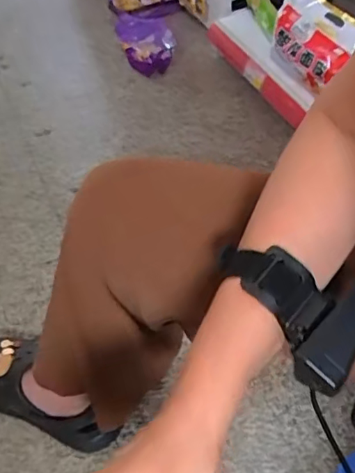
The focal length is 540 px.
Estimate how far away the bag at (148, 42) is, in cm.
135.0
